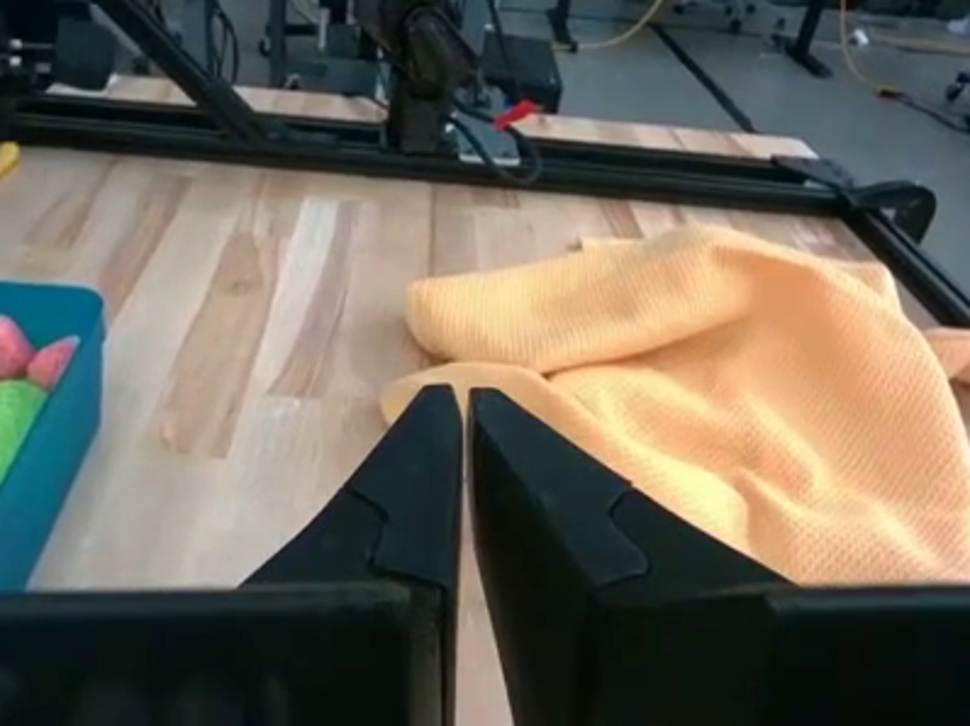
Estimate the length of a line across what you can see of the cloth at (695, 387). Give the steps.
Actual size ≈ 28.3 cm
Endpoints: (408, 316), (969, 456)
Size in pixels = √((969 − 408)² + (456 − 316)²) = 578 px
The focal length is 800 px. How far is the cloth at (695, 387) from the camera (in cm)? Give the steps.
Distance = focal length × actual size ÷ size in pixels = 800 × 28.3 ÷ 578 = 39.2 cm
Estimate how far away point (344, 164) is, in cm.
65.3
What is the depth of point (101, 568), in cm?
32.2
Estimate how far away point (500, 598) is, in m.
0.087
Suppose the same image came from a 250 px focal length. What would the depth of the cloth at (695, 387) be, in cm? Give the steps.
Distance = focal length × actual size ÷ size in pixels = 250 × 28.3 ÷ 578 = 12.2 cm
